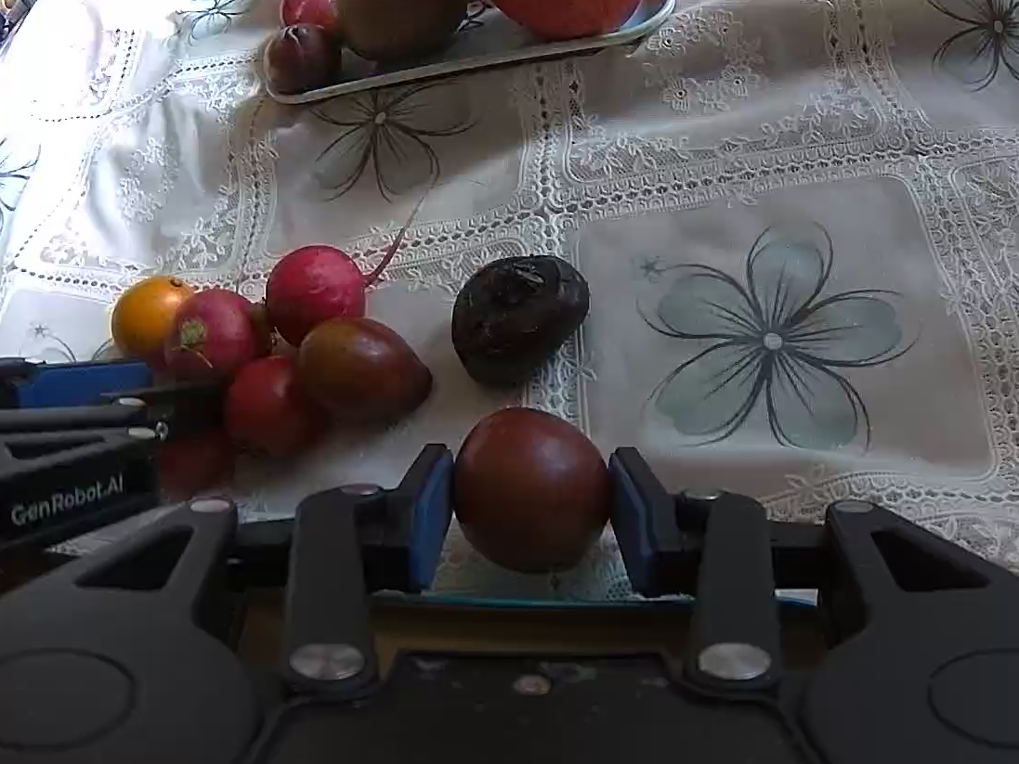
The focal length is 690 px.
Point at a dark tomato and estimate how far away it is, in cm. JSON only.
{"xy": [531, 487], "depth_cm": 12.6}
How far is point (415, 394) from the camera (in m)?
0.215
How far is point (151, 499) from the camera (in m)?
0.143
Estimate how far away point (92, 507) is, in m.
0.124
